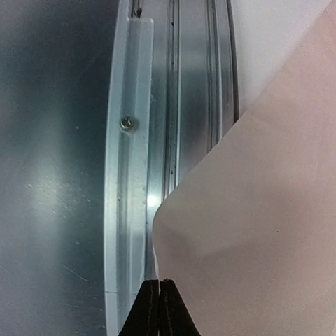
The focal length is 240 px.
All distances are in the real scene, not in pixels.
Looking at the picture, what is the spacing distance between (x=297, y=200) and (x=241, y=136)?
2.75 inches

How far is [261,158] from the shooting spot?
0.549 feet

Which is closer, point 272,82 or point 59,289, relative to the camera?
point 59,289

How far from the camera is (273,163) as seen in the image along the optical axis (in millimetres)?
169

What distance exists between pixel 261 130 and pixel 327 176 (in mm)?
75

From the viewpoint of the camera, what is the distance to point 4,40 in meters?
0.151

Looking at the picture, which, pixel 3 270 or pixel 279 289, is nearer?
pixel 3 270

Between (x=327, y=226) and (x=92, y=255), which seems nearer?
(x=92, y=255)

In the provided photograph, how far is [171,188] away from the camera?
159 mm

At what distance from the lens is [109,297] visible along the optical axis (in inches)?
6.01

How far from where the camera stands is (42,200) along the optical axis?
0.500 feet

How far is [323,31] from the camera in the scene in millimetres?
182

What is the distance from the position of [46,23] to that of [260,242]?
241mm

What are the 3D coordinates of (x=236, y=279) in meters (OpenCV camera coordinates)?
(0.052, 0.082, 0.163)

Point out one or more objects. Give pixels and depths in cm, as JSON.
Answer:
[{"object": "metal rail", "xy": [128, 176], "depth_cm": 15.5}]

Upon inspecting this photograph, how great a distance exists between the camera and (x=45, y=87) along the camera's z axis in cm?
15.4

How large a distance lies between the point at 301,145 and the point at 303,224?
0.064 m

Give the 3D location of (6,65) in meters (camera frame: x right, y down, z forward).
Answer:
(-0.129, -0.083, 0.151)
